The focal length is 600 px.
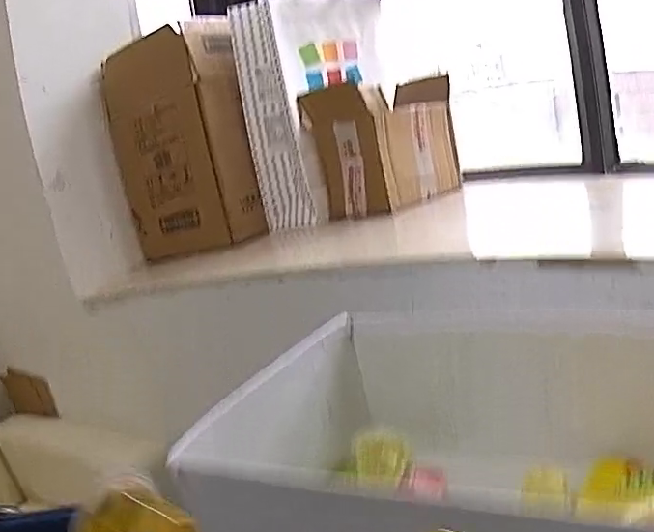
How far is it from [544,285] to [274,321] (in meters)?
0.323

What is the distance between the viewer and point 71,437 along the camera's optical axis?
103.0 cm

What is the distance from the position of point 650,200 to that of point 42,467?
1162 mm

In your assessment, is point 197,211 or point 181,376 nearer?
point 181,376

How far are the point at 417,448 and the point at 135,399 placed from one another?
24.50 inches

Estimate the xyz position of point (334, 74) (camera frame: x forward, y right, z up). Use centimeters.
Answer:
(100.1, 0.1, 33.5)

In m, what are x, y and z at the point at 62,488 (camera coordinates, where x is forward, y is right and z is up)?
(1.043, -0.544, -0.392)

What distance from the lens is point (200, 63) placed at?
888 millimetres

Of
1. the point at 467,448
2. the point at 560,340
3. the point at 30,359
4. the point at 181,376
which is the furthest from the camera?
the point at 30,359

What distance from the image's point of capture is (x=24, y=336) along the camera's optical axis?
1118 mm

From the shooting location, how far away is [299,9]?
930mm

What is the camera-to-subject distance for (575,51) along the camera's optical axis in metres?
0.918

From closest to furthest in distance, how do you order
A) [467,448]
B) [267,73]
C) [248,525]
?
[248,525]
[467,448]
[267,73]

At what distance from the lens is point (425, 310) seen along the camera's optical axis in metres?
0.574

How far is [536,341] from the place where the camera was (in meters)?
0.383

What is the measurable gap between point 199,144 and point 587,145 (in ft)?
2.083

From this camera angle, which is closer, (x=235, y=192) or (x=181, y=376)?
(x=181, y=376)

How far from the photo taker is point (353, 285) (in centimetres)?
61.7

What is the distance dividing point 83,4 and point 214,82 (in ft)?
1.141

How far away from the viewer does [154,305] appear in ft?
2.704

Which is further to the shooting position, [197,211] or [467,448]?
[197,211]

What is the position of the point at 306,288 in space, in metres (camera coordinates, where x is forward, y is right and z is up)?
(0.653, -0.022, -0.024)

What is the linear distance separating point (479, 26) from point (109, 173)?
698 millimetres
